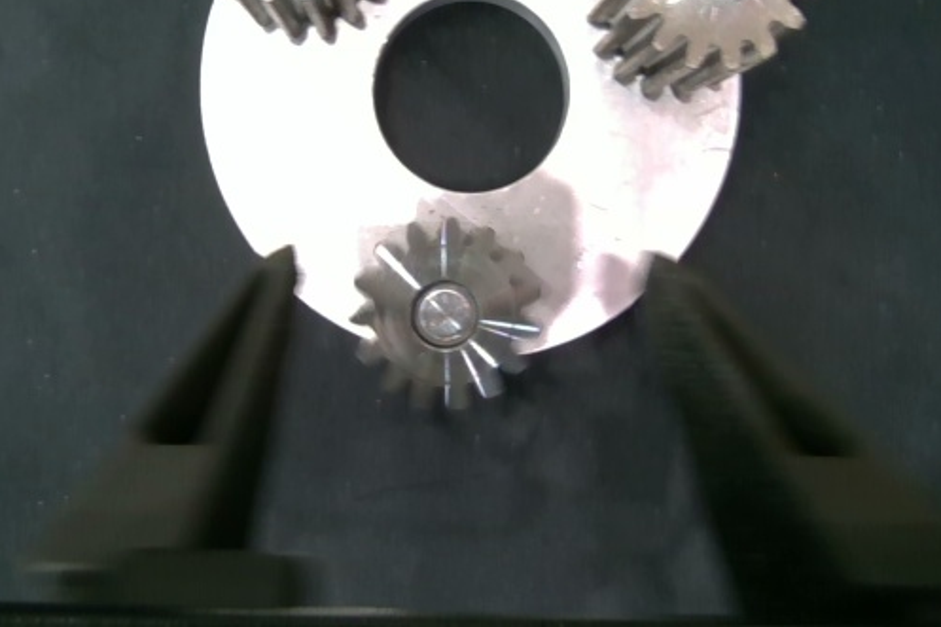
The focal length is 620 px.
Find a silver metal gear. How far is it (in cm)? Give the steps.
Pixel: (451, 286)
Endpoints: (440, 387), (457, 222)
Span in pixels = sqrt((457 - 440)**2 + (387 - 222)**2) = 166 px
Physical span ~ 3.6 cm
Depth = focal length * physical span / span in pixels = 620 * 3.6 / 166 = 13.4 cm
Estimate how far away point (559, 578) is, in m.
0.176
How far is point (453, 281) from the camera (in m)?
0.127
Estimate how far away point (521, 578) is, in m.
0.176
